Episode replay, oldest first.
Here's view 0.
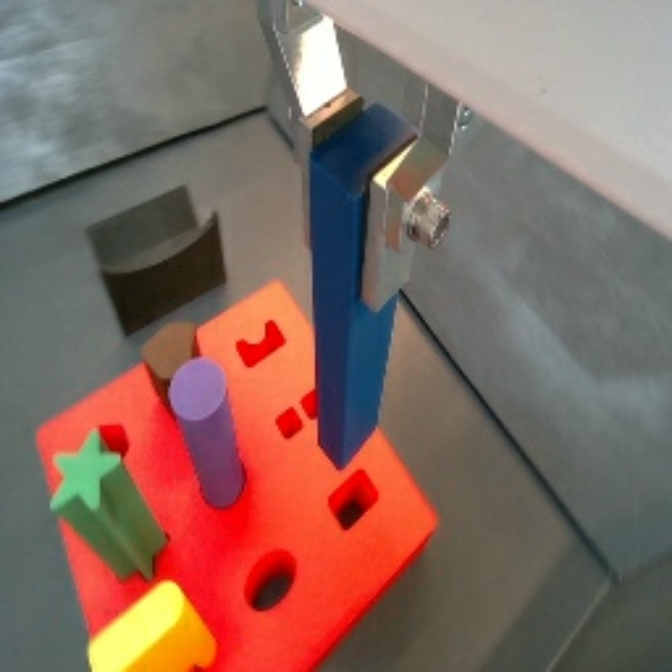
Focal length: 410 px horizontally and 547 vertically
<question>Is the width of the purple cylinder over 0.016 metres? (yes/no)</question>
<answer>yes</answer>
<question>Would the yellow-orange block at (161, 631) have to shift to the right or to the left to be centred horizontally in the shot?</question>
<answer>right</answer>
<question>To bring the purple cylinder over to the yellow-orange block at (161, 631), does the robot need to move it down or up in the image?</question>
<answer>down</answer>
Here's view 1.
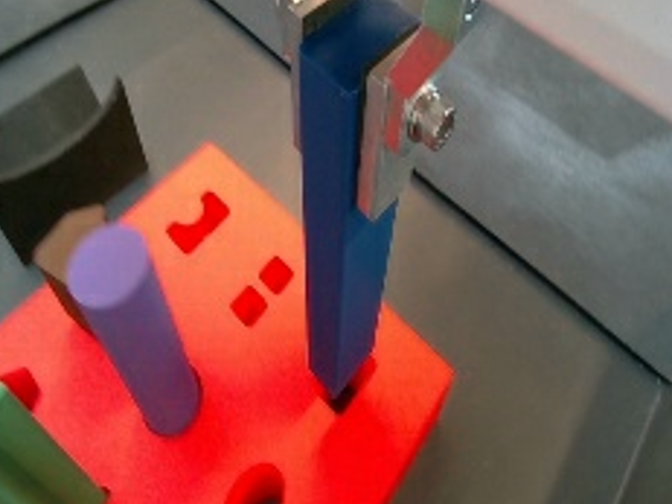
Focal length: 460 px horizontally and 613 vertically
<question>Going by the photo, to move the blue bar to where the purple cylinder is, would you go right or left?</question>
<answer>left</answer>
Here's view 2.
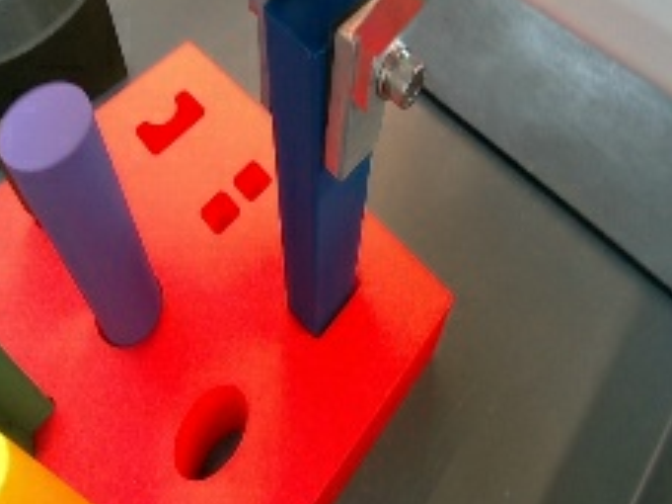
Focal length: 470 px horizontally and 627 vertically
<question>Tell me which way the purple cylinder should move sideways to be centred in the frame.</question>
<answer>right</answer>
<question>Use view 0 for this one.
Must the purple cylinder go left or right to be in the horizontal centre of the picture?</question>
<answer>right</answer>
